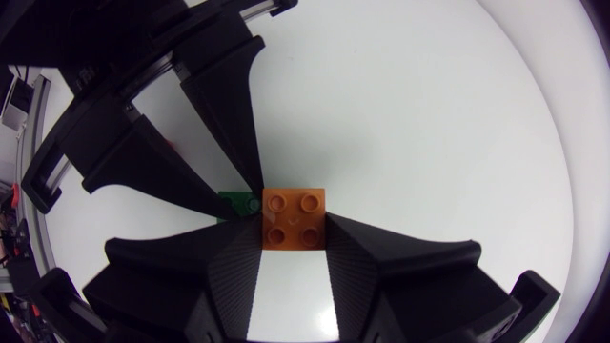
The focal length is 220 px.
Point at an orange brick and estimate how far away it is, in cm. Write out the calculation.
Pixel: (294, 218)
Edges: (294, 189), (294, 250)
Span in the image = 250 - 189 = 61 px
True span: about 3.1 cm
Depth = focal length * true span / span in the image = 220 * 3.1 / 61 = 11.2 cm
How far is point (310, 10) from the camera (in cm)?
19.4
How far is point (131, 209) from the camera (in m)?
0.143
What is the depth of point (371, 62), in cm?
17.9
